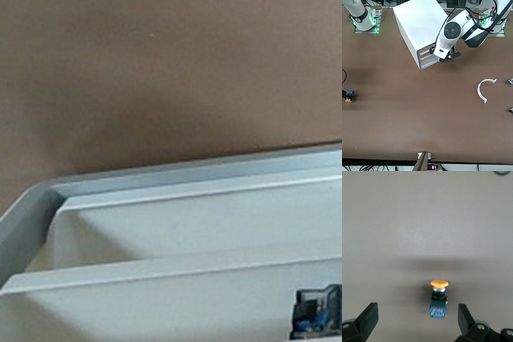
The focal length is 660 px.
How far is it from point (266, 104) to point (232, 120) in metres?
0.019

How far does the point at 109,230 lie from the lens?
0.333 m

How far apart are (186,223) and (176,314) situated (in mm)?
70

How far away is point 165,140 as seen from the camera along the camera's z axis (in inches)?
13.14

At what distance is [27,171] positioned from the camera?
0.359 m

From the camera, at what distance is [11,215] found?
321 millimetres

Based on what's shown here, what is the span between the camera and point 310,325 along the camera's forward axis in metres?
0.235

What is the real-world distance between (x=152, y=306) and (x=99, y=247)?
0.252ft

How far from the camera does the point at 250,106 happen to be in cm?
31.6

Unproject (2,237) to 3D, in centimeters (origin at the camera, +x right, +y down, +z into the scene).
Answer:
(-7.1, 2.9, 30.2)

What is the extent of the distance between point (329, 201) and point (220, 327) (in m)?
0.086

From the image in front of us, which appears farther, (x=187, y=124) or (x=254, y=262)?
(x=187, y=124)

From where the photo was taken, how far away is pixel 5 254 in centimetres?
29.5

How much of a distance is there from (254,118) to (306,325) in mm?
116

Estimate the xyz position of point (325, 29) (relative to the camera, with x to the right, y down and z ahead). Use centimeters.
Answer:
(7.0, -6.4, 29.1)

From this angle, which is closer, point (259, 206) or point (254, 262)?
point (254, 262)

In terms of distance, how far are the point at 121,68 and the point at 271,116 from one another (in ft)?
0.244

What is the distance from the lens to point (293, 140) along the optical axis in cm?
31.8

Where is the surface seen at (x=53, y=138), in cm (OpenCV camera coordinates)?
(-5.7, -1.6, 34.7)

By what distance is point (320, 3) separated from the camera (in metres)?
0.286
